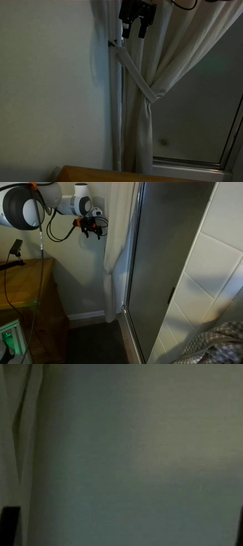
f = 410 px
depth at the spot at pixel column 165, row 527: 31 cm
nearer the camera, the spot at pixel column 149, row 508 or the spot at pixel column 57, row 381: the spot at pixel column 149, row 508
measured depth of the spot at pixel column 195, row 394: 42 cm
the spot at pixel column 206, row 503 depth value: 31 cm
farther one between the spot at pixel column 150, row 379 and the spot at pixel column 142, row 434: the spot at pixel column 150, row 379
